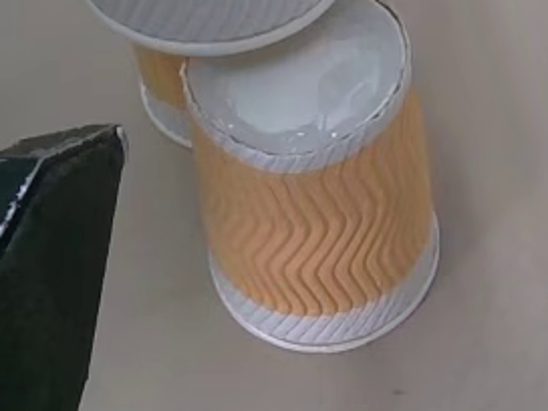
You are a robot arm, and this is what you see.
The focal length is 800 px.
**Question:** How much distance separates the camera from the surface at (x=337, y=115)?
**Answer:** 164 mm.

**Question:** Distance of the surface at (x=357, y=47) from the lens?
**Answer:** 171 mm.

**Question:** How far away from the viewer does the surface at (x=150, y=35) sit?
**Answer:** 166 mm.

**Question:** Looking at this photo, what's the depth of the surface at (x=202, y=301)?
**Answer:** 243 mm.

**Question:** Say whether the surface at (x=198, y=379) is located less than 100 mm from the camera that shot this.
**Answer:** No.

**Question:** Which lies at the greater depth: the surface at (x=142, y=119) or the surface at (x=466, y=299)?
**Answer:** The surface at (x=142, y=119).

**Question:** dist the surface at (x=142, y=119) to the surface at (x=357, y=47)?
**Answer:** 125 mm.

